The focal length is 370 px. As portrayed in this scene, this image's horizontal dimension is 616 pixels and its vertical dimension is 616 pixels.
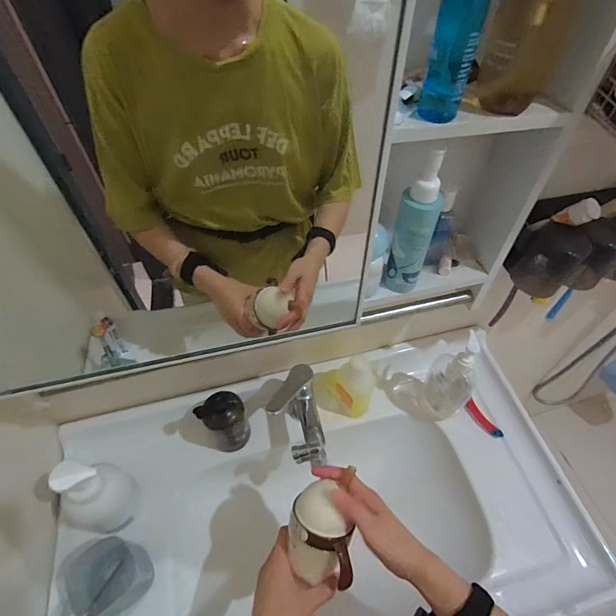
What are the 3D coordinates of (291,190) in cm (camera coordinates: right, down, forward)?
(-2.9, -22.7, 72.0)

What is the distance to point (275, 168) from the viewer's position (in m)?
0.669

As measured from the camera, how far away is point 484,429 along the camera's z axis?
676 mm

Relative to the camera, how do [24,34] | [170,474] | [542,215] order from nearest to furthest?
1. [542,215]
2. [170,474]
3. [24,34]

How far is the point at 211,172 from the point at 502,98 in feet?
1.613

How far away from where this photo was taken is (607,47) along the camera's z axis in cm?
28.5

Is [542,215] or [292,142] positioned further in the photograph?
[292,142]

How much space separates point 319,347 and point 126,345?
0.410 metres

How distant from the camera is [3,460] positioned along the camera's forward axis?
52.1 cm

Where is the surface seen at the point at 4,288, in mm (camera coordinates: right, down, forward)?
(-467, -31, 605)

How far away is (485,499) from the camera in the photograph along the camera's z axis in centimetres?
62.3

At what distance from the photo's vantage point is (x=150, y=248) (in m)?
0.704

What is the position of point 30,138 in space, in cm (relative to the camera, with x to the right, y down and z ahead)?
(-52.4, -32.2, 73.9)

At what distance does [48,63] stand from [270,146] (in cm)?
101.8

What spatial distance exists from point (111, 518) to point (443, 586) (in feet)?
1.403

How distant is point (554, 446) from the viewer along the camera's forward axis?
56.56 inches

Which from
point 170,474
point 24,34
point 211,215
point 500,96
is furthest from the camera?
point 24,34

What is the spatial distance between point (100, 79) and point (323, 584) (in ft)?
2.481

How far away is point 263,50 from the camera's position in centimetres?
58.0

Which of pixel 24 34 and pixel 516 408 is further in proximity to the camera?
pixel 24 34

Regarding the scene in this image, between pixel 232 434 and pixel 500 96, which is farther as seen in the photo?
pixel 232 434

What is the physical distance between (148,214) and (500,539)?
32.62 inches

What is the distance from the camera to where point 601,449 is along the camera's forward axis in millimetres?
1390
